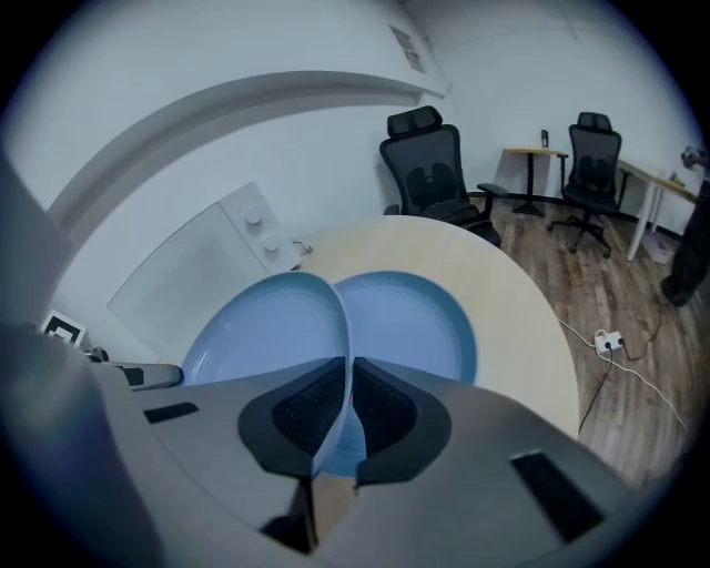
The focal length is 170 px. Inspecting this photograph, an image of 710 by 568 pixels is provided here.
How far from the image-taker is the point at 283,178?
69.3 centimetres

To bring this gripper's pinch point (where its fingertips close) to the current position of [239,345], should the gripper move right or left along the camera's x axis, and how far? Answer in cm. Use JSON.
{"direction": "left", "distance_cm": 12.8}

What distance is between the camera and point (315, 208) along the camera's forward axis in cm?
83.8

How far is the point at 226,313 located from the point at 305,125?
975mm

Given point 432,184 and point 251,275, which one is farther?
point 432,184

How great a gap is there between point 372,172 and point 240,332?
118.6 cm

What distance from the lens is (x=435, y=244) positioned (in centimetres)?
31.0

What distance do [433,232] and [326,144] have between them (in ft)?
2.739

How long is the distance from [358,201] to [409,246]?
0.802 metres

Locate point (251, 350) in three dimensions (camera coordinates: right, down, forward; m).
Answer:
(-0.112, 0.079, 0.161)

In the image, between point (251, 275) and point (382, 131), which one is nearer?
point (251, 275)

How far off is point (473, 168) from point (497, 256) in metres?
2.297

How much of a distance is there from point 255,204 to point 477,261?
45.4 cm

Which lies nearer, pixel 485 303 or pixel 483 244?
pixel 485 303

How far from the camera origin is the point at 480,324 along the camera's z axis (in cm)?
16.4

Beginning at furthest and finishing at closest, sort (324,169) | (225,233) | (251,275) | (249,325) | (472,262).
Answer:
(324,169) → (251,275) → (225,233) → (472,262) → (249,325)

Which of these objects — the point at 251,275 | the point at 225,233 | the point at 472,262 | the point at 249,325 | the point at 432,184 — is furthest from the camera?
the point at 432,184

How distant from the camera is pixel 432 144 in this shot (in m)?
0.808

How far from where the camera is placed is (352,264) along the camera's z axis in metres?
0.369

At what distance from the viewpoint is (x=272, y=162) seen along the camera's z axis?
25.17 inches

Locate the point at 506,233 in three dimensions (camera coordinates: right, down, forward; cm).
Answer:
(143.7, -42.6, 121.9)

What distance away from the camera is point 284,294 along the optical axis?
7.15 inches

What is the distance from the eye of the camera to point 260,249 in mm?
363

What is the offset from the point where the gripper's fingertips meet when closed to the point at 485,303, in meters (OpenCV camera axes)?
(0.176, -0.022, 0.074)

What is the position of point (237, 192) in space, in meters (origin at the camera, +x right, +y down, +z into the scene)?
(-0.249, -0.187, 0.297)

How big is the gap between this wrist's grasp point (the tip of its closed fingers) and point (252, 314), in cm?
13.9

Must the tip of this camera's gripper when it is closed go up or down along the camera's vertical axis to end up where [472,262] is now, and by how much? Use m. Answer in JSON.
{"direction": "up", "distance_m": 0.080}
